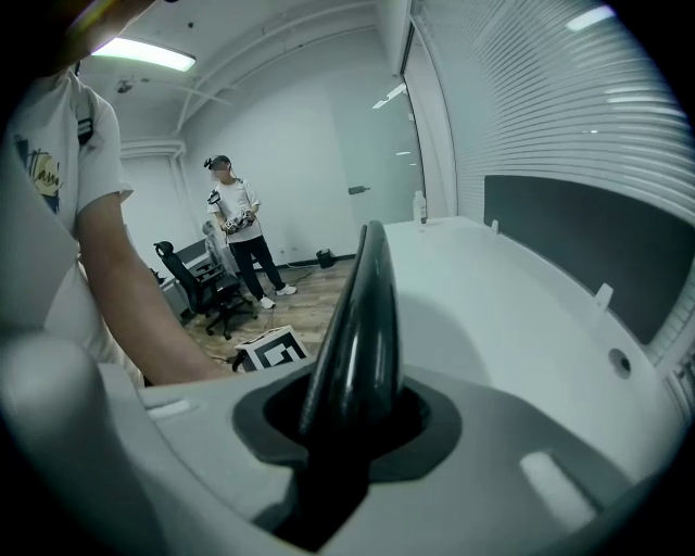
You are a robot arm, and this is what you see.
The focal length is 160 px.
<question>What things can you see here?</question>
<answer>Two people, a black office chair, a white desk with a dark panel, a white bottle, a box with a black-and-white marker, window blinds and a ceiling light.</answer>
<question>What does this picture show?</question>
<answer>A fisheye view from a gripper in an office room, with a person in a white t-shirt close on the left, another person standing near a black office chair, and a white desk on the right.</answer>
<question>What's farther from the viewpoint: point [308, 314] or point [447, 241]?</question>
<answer>Point [308, 314]</answer>
<question>Could you tell me how far apart point [445, 251] and point [308, 314] really are? (Unit: meters) Roughly is fine.</question>
<answer>~1.4 m</answer>
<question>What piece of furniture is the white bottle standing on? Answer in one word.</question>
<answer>Desk</answer>
